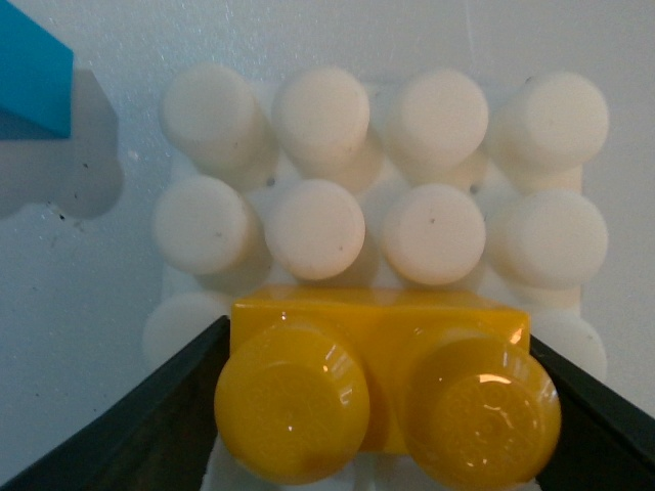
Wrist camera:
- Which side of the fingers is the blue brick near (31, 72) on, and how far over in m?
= 0.09 to the left
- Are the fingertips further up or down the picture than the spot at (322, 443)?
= up
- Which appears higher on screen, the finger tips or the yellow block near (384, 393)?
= the finger tips
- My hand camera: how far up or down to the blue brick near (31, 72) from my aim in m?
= 0.06 up
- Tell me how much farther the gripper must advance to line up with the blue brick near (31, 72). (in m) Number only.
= 0.04
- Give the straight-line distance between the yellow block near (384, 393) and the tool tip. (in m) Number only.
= 0.02
